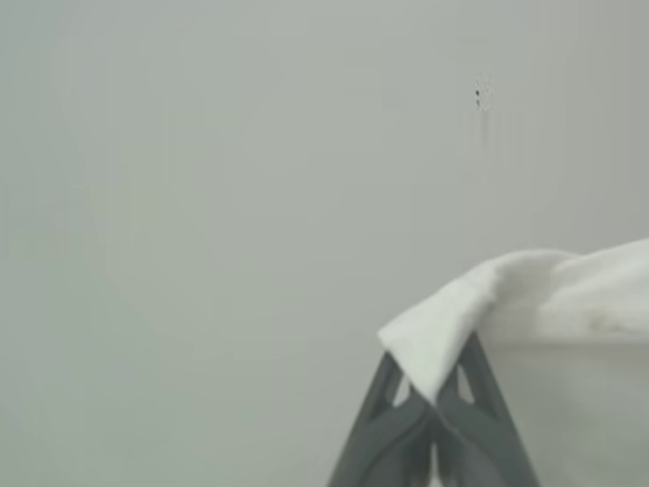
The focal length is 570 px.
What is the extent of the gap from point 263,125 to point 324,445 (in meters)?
0.361

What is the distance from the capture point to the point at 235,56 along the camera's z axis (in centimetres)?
66.6

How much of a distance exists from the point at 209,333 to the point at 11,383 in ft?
0.746

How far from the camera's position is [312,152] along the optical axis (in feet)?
2.134

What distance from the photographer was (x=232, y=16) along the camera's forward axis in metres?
0.667

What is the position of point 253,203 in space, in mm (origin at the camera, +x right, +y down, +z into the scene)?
(-75, -43, 659)

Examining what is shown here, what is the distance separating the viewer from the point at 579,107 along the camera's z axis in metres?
0.605

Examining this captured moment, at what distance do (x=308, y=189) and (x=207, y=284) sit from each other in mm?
152

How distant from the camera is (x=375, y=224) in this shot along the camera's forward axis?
2.096 ft

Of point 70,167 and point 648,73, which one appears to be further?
point 70,167

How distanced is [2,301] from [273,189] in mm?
321

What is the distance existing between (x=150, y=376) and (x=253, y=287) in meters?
0.152

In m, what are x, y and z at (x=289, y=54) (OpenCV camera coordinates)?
(-0.035, -0.204, 0.657)

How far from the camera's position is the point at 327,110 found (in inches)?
25.55

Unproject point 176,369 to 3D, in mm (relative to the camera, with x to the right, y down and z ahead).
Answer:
(-161, 141, 670)

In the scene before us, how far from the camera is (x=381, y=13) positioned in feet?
2.102

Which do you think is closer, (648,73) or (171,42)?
(648,73)

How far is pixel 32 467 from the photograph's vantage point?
0.696 meters

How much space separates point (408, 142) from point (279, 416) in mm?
338

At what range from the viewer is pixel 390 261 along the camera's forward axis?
0.636m
